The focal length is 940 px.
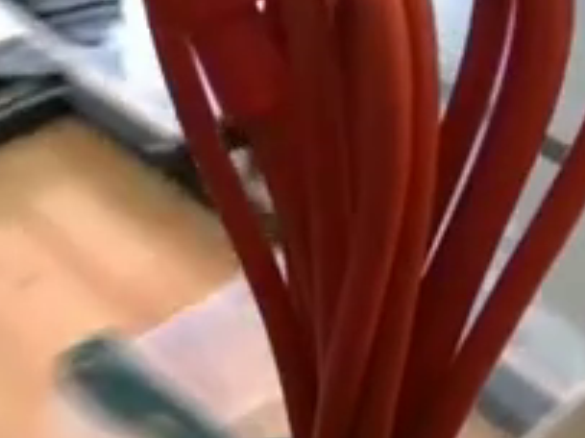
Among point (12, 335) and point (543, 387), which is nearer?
point (543, 387)

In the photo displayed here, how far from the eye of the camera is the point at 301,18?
0.078 meters

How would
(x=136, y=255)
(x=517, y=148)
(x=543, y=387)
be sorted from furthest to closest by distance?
1. (x=136, y=255)
2. (x=543, y=387)
3. (x=517, y=148)

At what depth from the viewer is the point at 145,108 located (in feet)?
2.030

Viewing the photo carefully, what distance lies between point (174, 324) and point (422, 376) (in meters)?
0.427

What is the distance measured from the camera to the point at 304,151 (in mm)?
80

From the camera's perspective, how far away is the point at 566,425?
37.3 centimetres

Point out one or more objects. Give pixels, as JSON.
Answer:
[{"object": "dark green cable", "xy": [142, 384]}]

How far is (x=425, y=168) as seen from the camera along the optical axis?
3.09 inches

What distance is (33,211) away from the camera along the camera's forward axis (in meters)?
0.565

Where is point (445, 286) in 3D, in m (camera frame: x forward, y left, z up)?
(0.083, -0.013, -0.006)

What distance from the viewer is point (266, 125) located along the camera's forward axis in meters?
0.081

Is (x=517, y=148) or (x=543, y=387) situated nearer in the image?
(x=517, y=148)

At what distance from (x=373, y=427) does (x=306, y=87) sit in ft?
0.098

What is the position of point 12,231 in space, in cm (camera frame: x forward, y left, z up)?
(54.9, 16.5, -0.8)

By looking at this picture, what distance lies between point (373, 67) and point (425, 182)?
10 millimetres

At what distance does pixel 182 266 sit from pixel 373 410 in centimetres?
45.9

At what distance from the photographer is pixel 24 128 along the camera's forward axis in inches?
24.33
